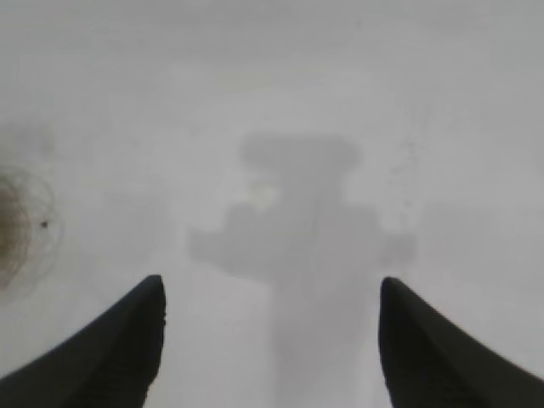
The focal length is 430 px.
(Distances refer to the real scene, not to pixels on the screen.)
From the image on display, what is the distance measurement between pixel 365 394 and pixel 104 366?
29.5cm

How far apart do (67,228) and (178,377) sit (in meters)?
0.145

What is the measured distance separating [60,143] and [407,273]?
285 millimetres

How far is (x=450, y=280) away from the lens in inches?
12.92

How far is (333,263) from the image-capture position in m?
0.332

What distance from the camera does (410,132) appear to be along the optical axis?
1.082 ft

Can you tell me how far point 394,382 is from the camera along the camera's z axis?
0.109 meters

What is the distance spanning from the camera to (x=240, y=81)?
0.336 metres

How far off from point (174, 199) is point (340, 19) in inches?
7.35

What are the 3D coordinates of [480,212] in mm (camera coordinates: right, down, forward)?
(153, 13, 327)

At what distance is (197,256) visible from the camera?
0.338 m

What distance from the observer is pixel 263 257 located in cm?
33.5

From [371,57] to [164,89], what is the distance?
0.527 ft

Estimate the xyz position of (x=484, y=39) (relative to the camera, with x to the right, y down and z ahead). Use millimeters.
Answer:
(156, -116, 327)

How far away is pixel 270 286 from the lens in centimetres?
33.5

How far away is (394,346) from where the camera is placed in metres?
0.108

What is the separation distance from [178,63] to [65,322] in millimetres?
220

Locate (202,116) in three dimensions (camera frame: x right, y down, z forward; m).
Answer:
(-0.056, -0.061, 0.338)
